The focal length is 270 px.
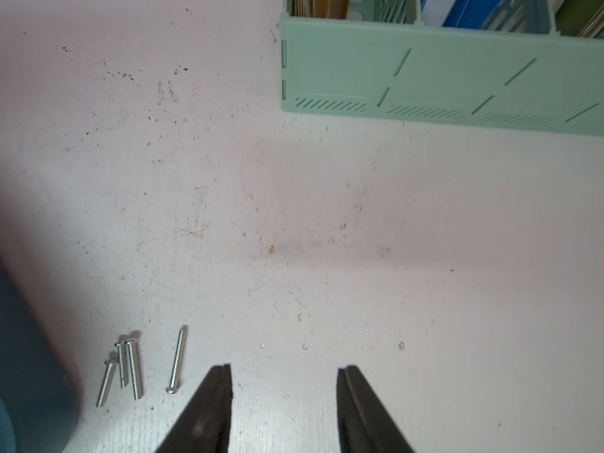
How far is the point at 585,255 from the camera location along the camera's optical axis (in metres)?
0.25

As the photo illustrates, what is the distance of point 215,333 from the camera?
21.7 centimetres

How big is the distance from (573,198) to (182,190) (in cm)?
35.0

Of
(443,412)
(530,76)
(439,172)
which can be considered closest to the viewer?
(530,76)

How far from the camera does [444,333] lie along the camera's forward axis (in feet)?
0.75

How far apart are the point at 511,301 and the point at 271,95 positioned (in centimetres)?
26.9

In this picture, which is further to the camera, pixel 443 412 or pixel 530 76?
pixel 443 412

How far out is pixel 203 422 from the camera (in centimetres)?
6.8

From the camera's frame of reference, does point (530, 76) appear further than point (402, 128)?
No

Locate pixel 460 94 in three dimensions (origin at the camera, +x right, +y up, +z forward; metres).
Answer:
(0.123, 0.096, 0.218)

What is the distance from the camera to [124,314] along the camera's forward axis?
0.703 feet

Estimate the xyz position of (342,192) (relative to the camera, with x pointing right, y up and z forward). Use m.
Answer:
(0.035, 0.028, 0.243)

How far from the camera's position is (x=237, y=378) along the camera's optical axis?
0.699ft

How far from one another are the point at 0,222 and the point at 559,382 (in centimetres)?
48.0

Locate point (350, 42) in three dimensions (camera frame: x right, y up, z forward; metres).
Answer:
(0.031, 0.110, 0.176)

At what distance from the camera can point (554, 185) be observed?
258 millimetres

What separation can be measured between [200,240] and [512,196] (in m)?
0.28

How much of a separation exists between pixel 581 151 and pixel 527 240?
99 millimetres

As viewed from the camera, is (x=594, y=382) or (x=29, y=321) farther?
(x=594, y=382)

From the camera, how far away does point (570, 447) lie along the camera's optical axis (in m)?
0.22

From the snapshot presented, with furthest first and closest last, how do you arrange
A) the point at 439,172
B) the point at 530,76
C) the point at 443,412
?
the point at 439,172
the point at 443,412
the point at 530,76

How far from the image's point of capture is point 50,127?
235 mm

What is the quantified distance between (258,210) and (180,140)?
93mm
